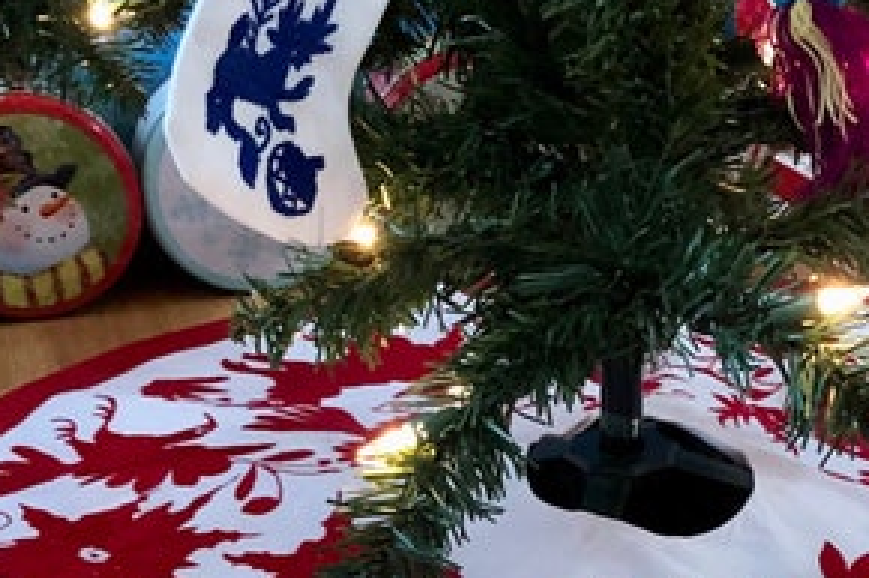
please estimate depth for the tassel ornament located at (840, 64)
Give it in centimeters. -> About 150.3 cm from the camera.
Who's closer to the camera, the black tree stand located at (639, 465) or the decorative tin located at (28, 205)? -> It's the black tree stand.
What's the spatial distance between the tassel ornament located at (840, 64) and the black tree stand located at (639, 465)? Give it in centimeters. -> About 45.3 cm apart.
